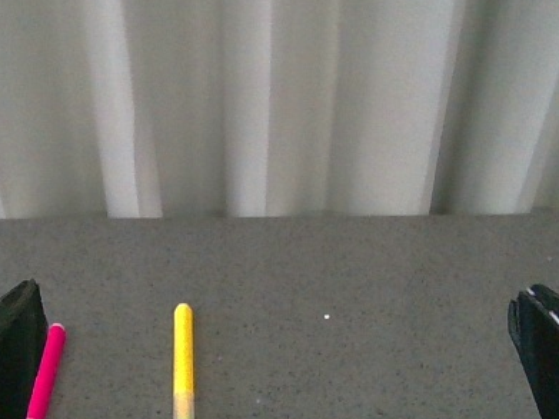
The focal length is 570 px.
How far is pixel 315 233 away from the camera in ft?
2.076

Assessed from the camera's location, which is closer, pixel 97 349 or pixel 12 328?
pixel 12 328

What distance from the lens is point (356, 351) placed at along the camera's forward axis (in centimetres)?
48.6

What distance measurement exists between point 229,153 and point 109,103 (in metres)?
0.147

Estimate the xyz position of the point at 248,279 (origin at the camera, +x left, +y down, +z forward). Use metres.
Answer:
(0.032, 0.067, 0.558)

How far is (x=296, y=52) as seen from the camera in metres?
0.571

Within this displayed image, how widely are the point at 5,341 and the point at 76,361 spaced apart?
0.411m

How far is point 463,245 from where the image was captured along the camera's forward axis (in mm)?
623

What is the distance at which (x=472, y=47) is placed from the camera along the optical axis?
614 mm

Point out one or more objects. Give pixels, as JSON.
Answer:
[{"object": "pink pen", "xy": [39, 393]}]

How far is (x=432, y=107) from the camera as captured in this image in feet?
1.953

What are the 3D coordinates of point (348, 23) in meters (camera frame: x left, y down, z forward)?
(-0.071, -0.194, 0.592)

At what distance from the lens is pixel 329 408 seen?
17.17 inches

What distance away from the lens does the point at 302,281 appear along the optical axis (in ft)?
1.836

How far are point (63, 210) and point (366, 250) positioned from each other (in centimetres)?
37.1

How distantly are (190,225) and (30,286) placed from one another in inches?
21.51

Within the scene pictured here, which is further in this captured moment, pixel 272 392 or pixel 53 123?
pixel 53 123

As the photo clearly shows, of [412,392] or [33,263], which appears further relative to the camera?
[33,263]
